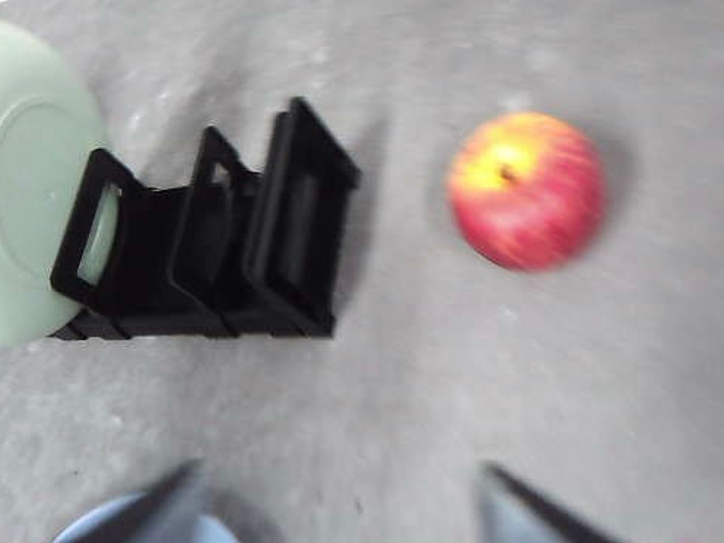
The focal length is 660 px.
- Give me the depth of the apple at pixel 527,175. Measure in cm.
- Approximately 30.2 cm.
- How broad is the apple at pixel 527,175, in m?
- I'd put it at 0.071 m.
